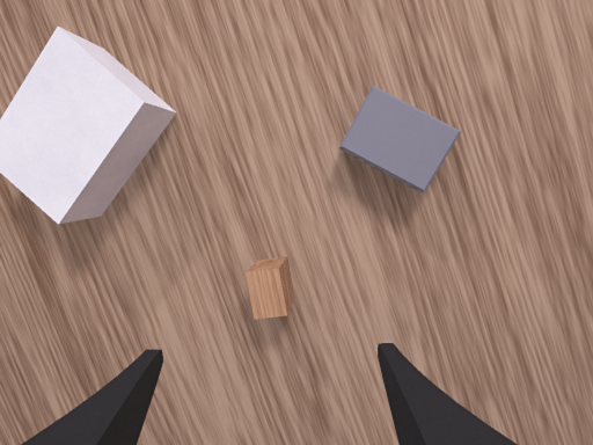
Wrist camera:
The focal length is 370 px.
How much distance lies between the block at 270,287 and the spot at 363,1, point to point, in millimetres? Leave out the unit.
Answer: 168
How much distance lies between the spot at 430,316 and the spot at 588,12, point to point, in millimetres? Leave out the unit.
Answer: 184
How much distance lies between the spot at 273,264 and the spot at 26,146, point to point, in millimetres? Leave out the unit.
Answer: 154
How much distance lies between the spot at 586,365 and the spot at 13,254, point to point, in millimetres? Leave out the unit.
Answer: 377
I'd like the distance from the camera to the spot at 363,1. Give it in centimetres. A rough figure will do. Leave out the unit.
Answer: 21
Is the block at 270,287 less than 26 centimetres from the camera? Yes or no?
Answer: Yes.
